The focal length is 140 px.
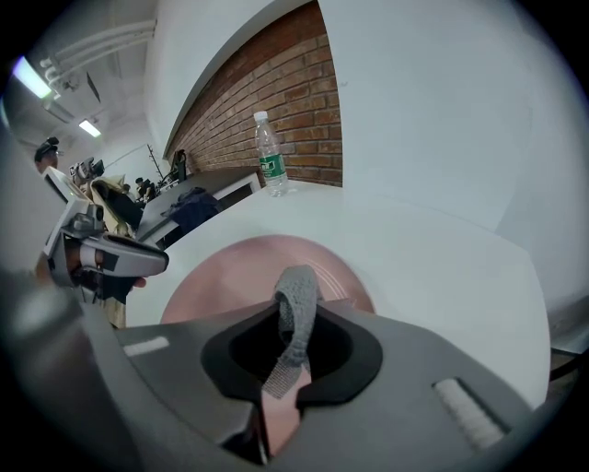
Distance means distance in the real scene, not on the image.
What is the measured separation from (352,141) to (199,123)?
1472 mm

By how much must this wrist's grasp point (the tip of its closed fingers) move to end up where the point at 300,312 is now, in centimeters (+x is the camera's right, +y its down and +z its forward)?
(1.0, -0.3, -3.0)

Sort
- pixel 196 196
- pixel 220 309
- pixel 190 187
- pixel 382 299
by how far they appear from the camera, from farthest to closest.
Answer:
pixel 190 187
pixel 196 196
pixel 220 309
pixel 382 299

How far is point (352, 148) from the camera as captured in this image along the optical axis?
0.298m

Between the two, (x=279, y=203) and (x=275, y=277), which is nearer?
(x=275, y=277)

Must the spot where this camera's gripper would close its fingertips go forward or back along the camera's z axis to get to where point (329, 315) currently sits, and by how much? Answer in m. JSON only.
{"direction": "back", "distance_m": 0.037}

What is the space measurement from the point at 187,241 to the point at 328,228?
34.6 centimetres

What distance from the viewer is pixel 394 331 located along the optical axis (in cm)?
4.9

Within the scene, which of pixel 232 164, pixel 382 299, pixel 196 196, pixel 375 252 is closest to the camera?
pixel 382 299

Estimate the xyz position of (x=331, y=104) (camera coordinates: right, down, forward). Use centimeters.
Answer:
(13.2, -45.1, 39.2)

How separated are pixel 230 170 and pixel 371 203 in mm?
1041

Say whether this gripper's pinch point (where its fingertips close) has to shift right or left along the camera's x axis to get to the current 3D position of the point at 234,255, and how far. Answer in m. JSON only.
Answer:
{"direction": "left", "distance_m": 0.089}

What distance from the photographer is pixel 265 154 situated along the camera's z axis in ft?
1.065

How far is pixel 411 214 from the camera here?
0.804 ft

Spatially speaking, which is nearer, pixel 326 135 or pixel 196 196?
pixel 326 135

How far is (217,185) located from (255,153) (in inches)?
12.00

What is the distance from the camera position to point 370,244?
20.8cm

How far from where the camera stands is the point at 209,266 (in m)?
0.193

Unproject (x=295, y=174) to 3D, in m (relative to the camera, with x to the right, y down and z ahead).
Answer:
(0.005, -0.292, 0.704)

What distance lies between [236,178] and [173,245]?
1.892ft

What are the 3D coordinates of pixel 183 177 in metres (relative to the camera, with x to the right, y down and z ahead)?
(-1.460, -0.693, 1.482)

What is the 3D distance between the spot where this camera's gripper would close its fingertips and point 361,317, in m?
0.060

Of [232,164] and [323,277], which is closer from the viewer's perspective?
[323,277]

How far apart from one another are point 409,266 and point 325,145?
0.532 metres

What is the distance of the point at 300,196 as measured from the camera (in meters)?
0.374

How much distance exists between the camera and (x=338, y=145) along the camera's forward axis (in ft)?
1.575

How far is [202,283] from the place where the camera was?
180 millimetres
